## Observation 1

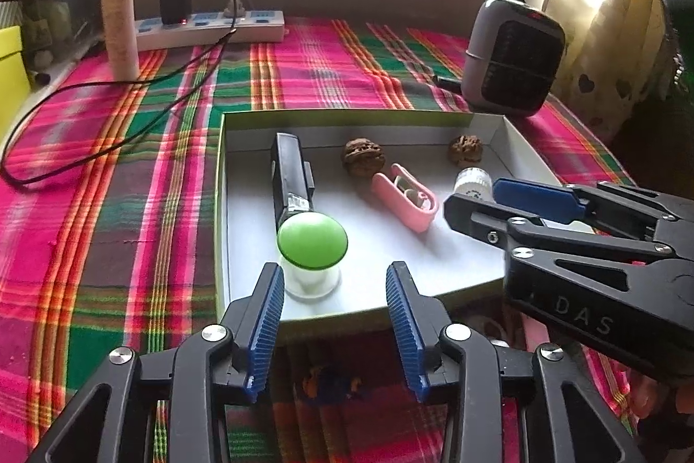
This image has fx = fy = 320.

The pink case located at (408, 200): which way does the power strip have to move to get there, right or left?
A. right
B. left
A
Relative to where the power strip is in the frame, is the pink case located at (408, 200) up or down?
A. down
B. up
A
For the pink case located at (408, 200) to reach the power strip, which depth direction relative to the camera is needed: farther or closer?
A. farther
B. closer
A
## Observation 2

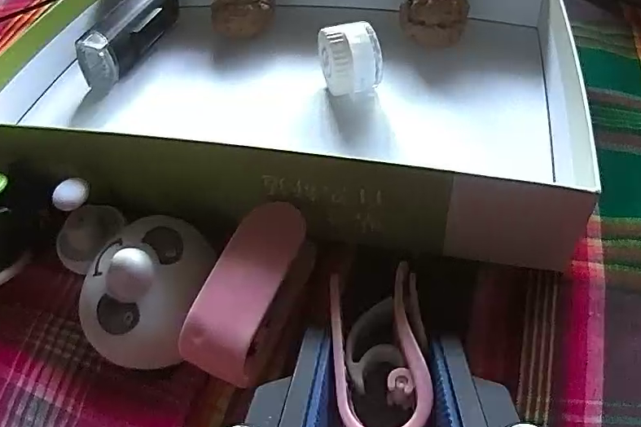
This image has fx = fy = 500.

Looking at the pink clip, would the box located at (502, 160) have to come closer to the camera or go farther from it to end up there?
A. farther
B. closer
B
